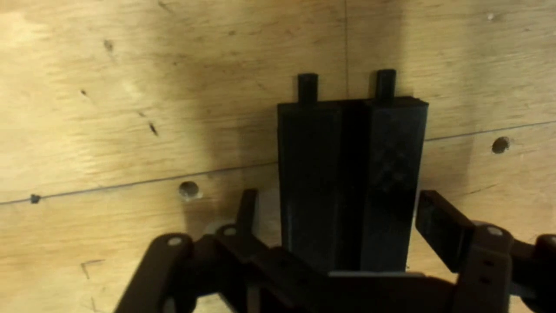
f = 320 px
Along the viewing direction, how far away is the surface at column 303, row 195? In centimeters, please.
14.2

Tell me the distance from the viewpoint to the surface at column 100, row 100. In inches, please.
5.4

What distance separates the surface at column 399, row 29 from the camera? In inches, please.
5.5

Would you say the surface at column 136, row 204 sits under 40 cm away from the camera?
yes

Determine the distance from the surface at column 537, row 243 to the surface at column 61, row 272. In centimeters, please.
21.5

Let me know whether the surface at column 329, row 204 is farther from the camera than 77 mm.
yes

